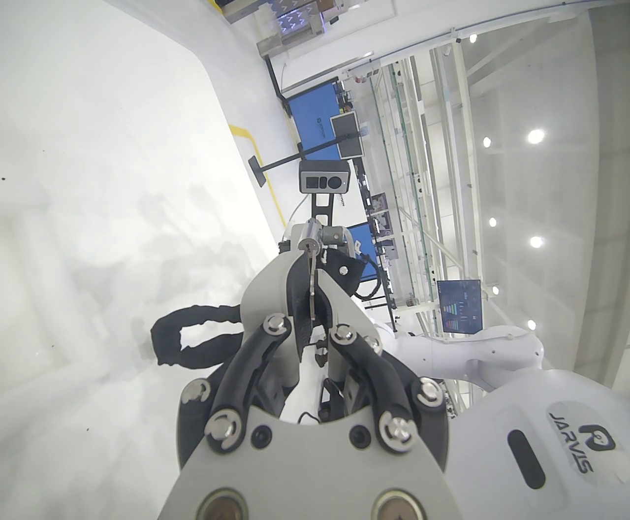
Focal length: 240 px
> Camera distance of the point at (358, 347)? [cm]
roughly 8.2 cm
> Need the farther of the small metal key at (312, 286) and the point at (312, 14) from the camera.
the point at (312, 14)
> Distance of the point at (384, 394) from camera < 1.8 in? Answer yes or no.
no
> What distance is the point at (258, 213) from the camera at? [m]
roughly 0.630 m
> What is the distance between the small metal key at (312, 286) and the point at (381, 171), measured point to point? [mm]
roughly 5203 mm
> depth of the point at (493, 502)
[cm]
roughly 23.5 cm
